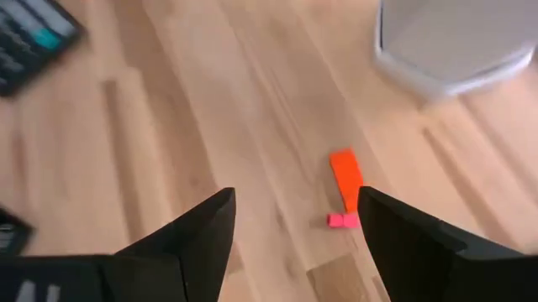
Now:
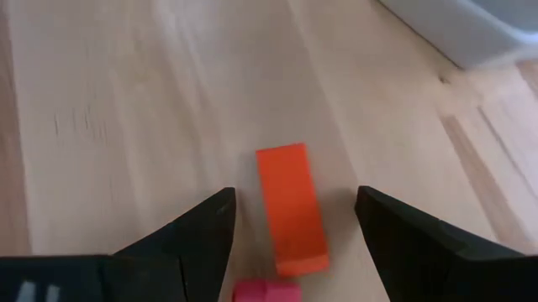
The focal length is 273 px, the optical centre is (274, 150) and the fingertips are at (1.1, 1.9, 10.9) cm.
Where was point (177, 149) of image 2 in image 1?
[289, 160]
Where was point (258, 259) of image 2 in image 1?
[335, 203]
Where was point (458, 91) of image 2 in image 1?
[429, 115]
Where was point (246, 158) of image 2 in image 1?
[323, 160]
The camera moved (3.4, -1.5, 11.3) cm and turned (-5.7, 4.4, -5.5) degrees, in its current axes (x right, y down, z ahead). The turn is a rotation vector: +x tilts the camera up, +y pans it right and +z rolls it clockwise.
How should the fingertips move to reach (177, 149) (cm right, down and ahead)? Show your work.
Match in image 1: (289, 160)
Lens distortion: small
With the camera's turn undone = (289, 160) rotated by (5.7, -4.4, 5.5) degrees = (268, 133)
Disparity in x = 268 - 177 = 91 px
Pixels from centre = 268 - 274 = -6 px
Depth = (focal length * move right - pixels from centre * move ahead) / disparity = (273 * 3.4 - (-6) * 11.3) / 91 = (928.2 - (-67.8)) / 91 = 996 / 91 = 10.9 cm
Right of the camera = (x - centre x) * depth / focal length = (177 - 274) * 10.9 / 273 = -3.9 cm
Down from the camera = (y - centre y) * depth / focal length = (149 - 150) * 10.9 / 273 = 0.0 cm
Offset = (right, down, depth) - fingertips = (-3.9, 0.0, 10.9) - (1.1, 1.9, 10.9) = (-5.0, -1.9, 0.0) cm
Would closing now pinch that exact spot? maybe
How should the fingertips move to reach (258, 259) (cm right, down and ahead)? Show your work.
Match in image 1: (335, 203)
Lens distortion: small
With the camera's turn undone = (335, 203) rotated by (5.7, -4.4, 5.5) degrees = (309, 179)
Disparity in y = 179 - 259 = -80 px
Pixels from centre = 179 - 150 = 29 px
Depth = (focal length * move down - pixels from centre * move ahead) / disparity = (273 * (-1.5) - 29 * 11.3) / (-80) = (-409.5 - 327.7) / (-80) = -737.2 / (-80) = 9.2 cm
Right of the camera = (x - centre x) * depth / focal length = (258 - 274) * 9.2 / 273 = -0.5 cm
Down from the camera = (y - centre y) * depth / focal length = (259 - 150) * 9.2 / 273 = 3.7 cm
Offset = (right, down, depth) - fingertips = (-0.5, 3.7, 9.2) - (1.1, 1.9, 10.9) = (-1.6, 1.8, -1.7) cm
Would closing now pinch that exact spot? maybe
